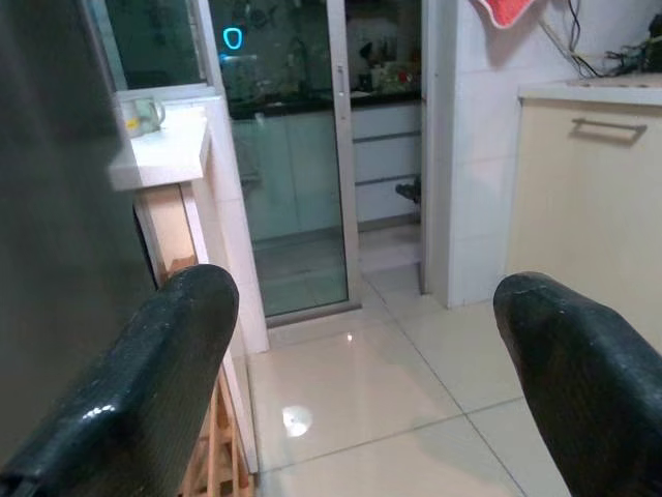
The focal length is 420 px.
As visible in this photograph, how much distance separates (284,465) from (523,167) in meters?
1.089

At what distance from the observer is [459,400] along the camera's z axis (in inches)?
43.60

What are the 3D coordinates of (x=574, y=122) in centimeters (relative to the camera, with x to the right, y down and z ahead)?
(63.6, -33.1, 111.0)

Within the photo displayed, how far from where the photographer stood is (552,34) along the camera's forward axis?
1.224 meters

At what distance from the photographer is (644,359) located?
0.064m

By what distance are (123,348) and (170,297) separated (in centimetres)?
1.4

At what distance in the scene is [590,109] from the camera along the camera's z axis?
3.475 ft

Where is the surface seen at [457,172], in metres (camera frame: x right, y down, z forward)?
(0.386, -0.235, 1.310)

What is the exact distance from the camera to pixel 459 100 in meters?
1.238

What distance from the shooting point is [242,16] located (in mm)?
1166

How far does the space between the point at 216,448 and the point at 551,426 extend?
0.778 metres

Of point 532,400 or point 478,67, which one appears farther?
point 478,67

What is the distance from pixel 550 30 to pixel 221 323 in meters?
1.454

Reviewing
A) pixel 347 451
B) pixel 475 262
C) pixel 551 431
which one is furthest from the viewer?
pixel 475 262

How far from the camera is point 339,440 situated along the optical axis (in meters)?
1.031

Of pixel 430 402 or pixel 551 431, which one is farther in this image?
pixel 430 402

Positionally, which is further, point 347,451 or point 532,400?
point 347,451

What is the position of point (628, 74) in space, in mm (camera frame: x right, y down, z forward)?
(897, -529, 1281)

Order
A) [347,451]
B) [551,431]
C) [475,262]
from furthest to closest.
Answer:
[475,262]
[347,451]
[551,431]

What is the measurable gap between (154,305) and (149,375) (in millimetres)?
19

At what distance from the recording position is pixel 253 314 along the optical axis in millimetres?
1295

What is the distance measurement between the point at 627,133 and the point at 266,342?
1.121 metres

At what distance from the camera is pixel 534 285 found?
92 mm
